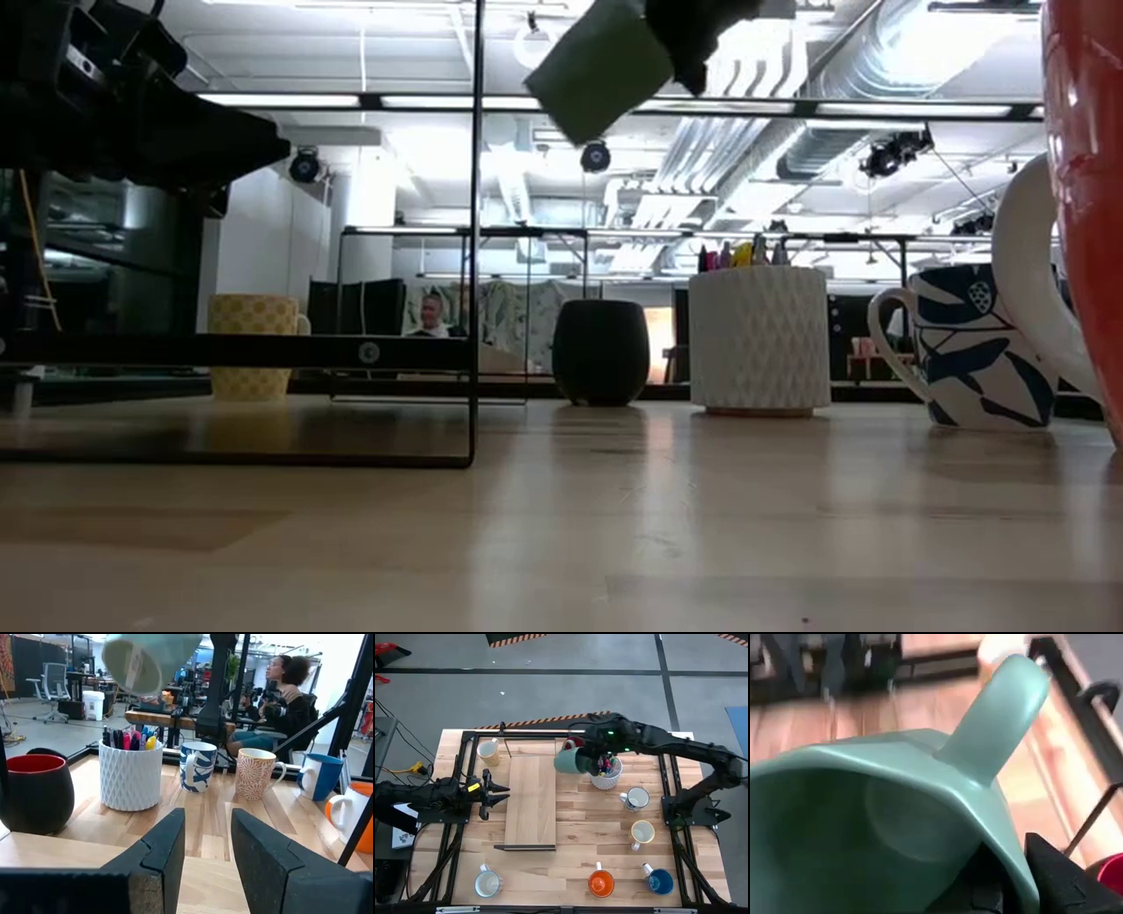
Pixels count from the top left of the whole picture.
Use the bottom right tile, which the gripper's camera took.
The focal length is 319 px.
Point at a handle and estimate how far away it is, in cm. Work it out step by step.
Pixel: (1001, 700)
Opposite edges: (973, 701), (1023, 736)
Apparent span = √((1023 − 973)² + (736 − 701)²) = 61 px
Physical span ≈ 1.8 cm
Depth = focal length × physical span ÷ apparent span = 319 × 1.8 ÷ 61 = 9.4 cm
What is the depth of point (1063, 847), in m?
0.36
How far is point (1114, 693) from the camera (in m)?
0.55
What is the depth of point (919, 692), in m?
0.56
